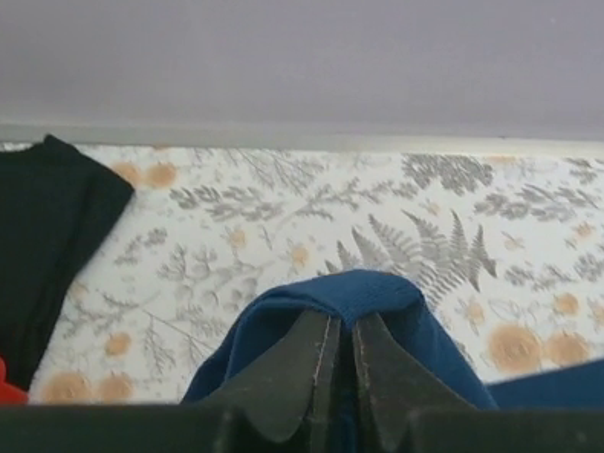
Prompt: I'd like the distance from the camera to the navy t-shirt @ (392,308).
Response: Around 13.4 centimetres.

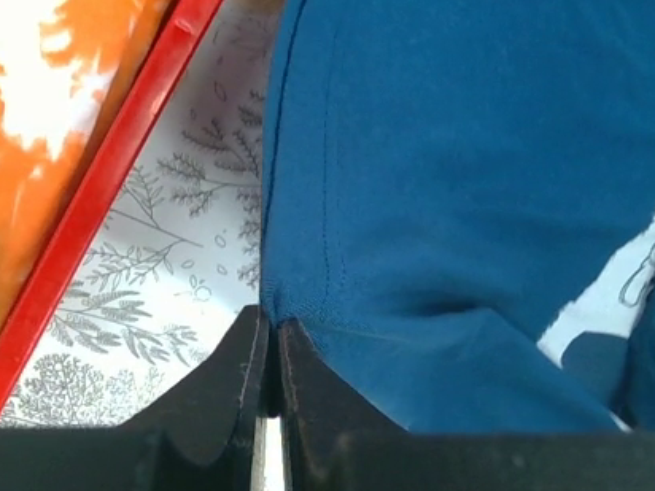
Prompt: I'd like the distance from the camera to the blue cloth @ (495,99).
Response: Around 34.1 centimetres.

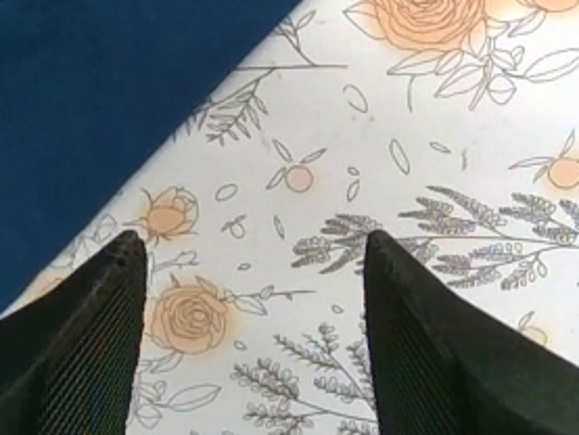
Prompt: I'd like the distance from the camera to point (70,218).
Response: Around 28.7 centimetres.

